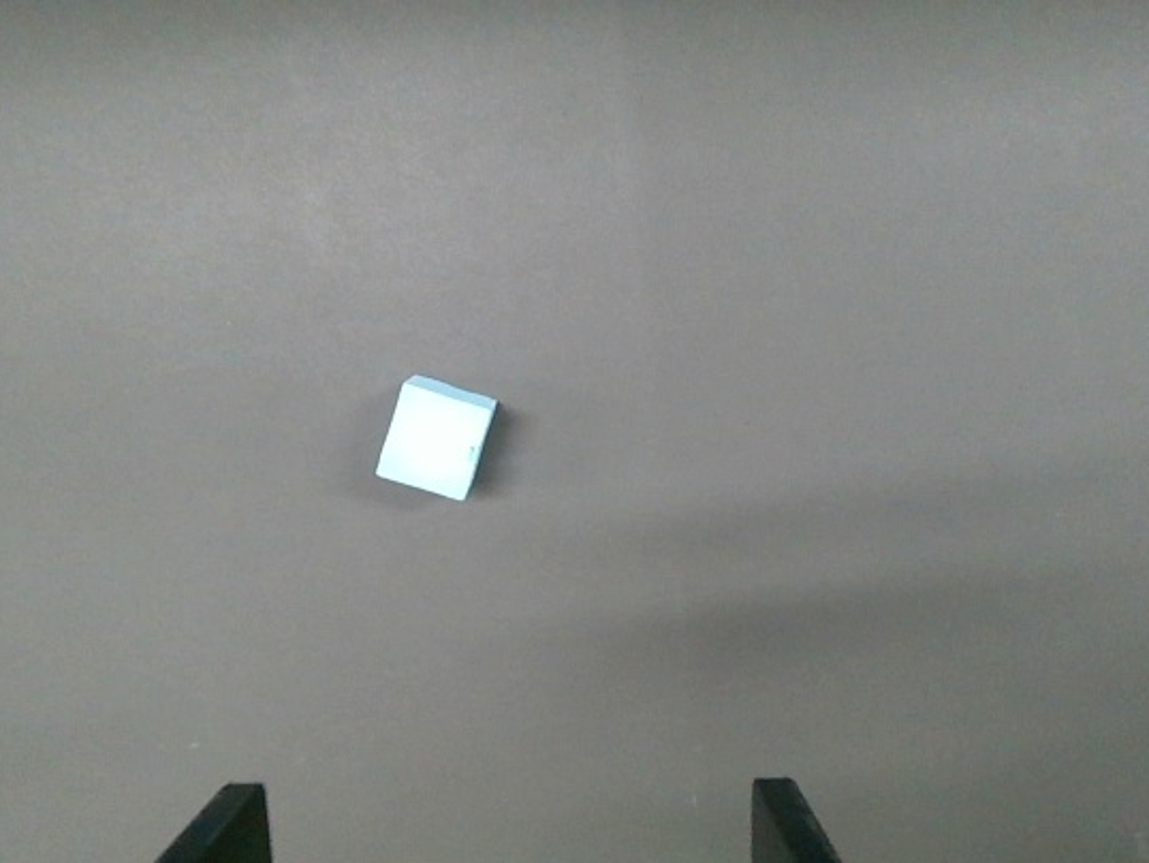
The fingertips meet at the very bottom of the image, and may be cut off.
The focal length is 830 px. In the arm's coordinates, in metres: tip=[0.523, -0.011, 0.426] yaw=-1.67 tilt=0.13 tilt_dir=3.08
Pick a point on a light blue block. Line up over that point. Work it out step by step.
Light blue block: pixel (434, 447)
Spot straight below the gripper: (548, 480)
Gap right in the image ~ -0.071 m
Gap up in the image ~ 0.032 m
Image right, in the arm's axes = (cos(yaw), sin(yaw)) = (cos(-1.67), sin(-1.67)) = (-0.099, -0.995)
Image up, in the arm's axes = (-sin(yaw), cos(yaw)) = (0.995, -0.099)
Move = gap right * image right + gap up * image up = -0.071 * (-0.099, -0.995) + 0.032 * (0.995, -0.099) = (0.039, 0.067) m
Target = tip + move = (0.523, -0.011) + (0.039, 0.067) = (0.562, 0.056) m
Distance to move = sqrt(0.039**2 + 0.067**2) = 0.078 m
Lined up already (within 0.02 m)? 0.078 >= 0.02, so no
